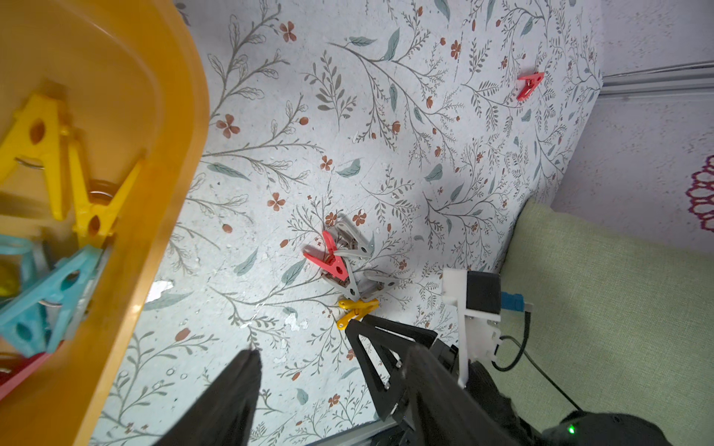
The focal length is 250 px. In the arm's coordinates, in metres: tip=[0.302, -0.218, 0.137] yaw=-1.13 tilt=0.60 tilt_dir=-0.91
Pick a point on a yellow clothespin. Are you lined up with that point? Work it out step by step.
Yellow clothespin: pixel (48, 136)
Spot straight below the gripper: (246, 238)
Offset right in the image ≈ -0.087 m
Offset up in the image ≈ 0.076 m
Image right, in the arm's axes = (cos(yaw), sin(yaw)) = (cos(-1.13), sin(-1.13)) = (0.427, -0.904)
Image up, in the arm's axes = (-sin(yaw), cos(yaw)) = (0.904, 0.427)
Move = offset right × image right + offset up × image up = -0.087 × (0.427, -0.904) + 0.076 × (0.904, 0.427) = (0.032, 0.111) m
New position = tip + move = (0.302, -0.218) + (0.032, 0.111) = (0.334, -0.107) m
Length of the move = √(0.032² + 0.111²) = 0.116 m
Lined up (within 0.02 m)? 0.116 ≥ 0.02, so no
